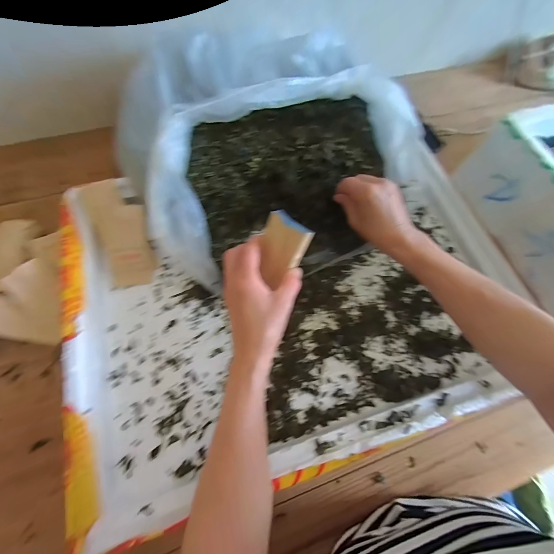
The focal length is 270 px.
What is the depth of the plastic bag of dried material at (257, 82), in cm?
37.9
